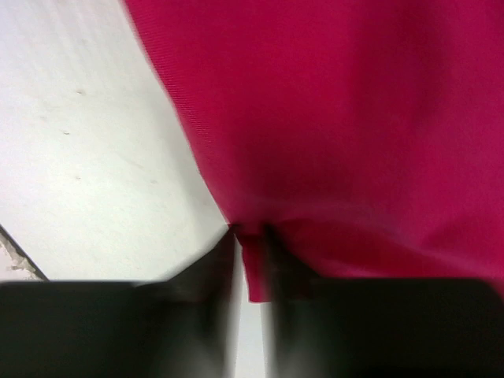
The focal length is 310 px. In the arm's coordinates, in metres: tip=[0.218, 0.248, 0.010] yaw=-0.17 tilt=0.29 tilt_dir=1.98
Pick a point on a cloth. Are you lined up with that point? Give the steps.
Cloth: at (339, 118)
Where the gripper would land: (249, 231)
Gap right in the picture ≈ 0.034 m
Gap up in the picture ≈ 0.059 m
Picture right, in the arm's axes = (cos(yaw), sin(yaw)) = (cos(-0.17), sin(-0.17)) = (0.986, -0.169)
Picture up, in the arm's axes = (-sin(yaw), cos(yaw)) = (0.169, 0.986)
Move = gap right × picture right + gap up × picture up = 0.034 × (0.986, -0.169) + 0.059 × (0.169, 0.986) = (0.043, 0.052) m
Target = tip + move = (0.218, 0.248) + (0.043, 0.052) = (0.261, 0.300) m
Length of the move = √(0.043² + 0.052²) = 0.067 m
Lined up (within 0.02 m)? 0.067 ≥ 0.02, so no
